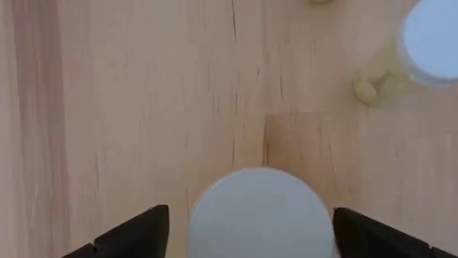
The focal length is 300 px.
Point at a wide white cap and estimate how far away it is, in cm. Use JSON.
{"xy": [261, 237], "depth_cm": 9.1}
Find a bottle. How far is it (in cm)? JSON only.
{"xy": [446, 45], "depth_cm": 8.8}
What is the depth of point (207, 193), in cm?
9.4
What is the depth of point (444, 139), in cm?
14.9
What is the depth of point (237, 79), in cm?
15.7
